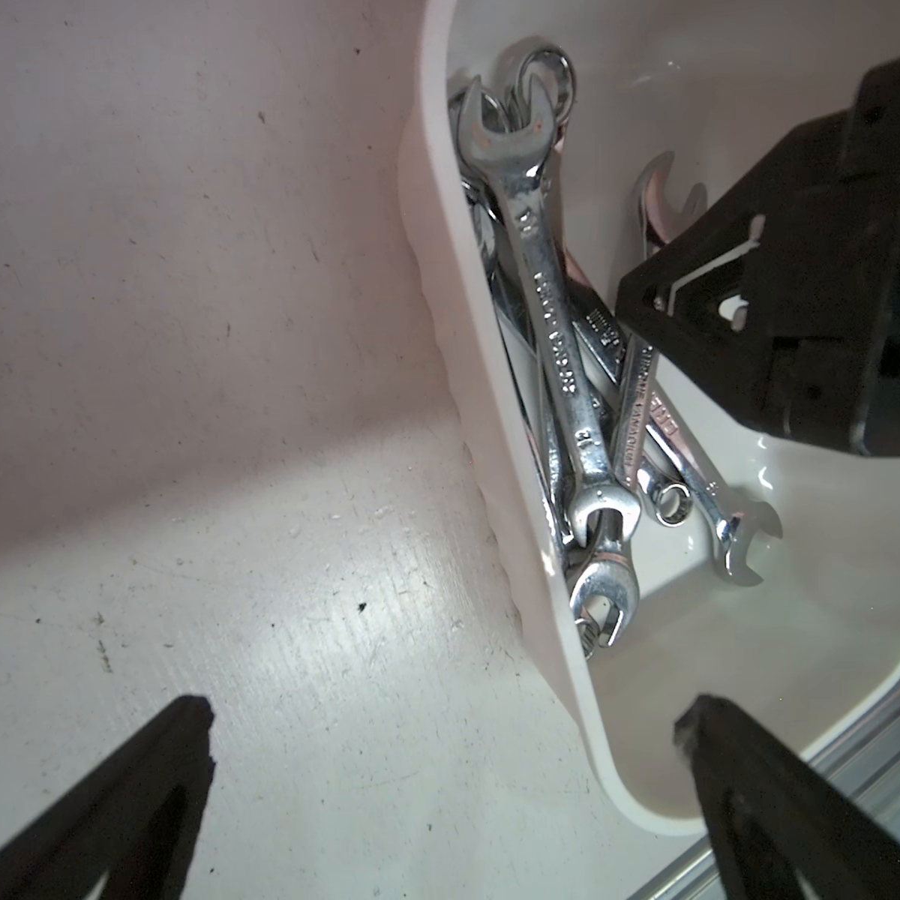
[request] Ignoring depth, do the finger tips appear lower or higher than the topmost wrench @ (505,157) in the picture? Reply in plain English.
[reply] The finger tips are lower in the picture.
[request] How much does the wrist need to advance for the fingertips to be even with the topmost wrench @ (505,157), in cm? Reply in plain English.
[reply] Roughly 11.6 centimeters.
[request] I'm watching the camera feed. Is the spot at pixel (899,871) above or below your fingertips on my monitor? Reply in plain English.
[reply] In the photo, the spot at pixel (899,871) is below the fingertips.
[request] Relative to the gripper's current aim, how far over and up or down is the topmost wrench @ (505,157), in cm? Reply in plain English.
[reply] Approximately 1.8 centimeters to the right and 9.1 centimeters up.
